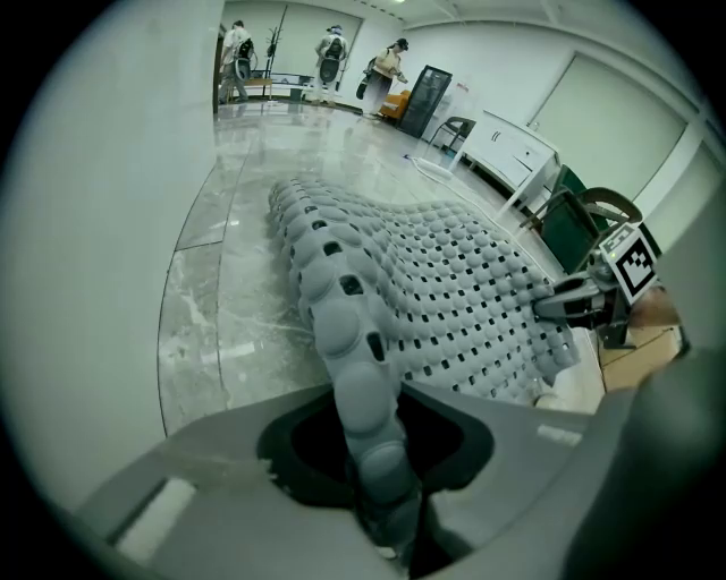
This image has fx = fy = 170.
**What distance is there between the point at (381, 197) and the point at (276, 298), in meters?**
0.299 meters

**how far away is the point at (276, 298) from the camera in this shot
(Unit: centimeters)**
15.3 centimeters

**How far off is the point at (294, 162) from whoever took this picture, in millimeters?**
324 millimeters

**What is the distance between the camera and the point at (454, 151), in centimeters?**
177.2 centimeters

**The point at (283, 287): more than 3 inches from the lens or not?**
yes

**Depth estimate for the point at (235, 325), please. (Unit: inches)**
5.0 inches

